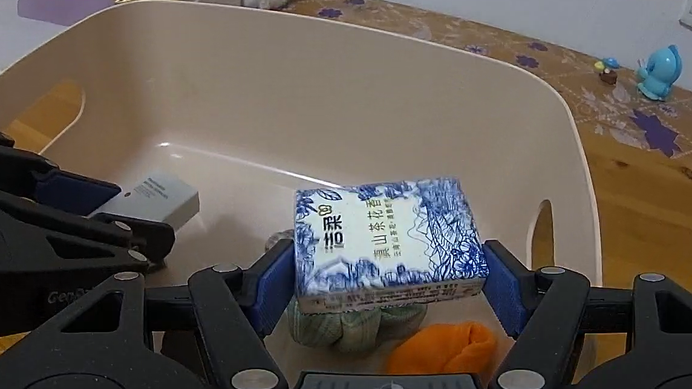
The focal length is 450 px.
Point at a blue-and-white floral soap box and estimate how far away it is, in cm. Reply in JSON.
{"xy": [395, 243], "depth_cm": 13.3}
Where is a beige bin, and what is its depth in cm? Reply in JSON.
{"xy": [257, 106], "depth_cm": 29.0}
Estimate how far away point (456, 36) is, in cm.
54.0
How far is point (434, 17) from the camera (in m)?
0.576
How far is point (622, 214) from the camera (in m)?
0.328
